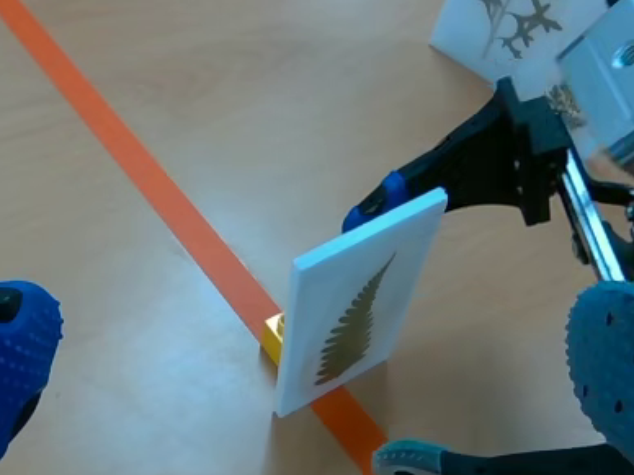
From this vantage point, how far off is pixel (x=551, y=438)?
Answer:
28.8 centimeters
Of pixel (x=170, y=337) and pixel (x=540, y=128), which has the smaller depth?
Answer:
pixel (x=540, y=128)
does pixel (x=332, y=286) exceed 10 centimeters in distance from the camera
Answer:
yes
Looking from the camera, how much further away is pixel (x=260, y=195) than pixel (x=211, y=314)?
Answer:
4.9 centimeters
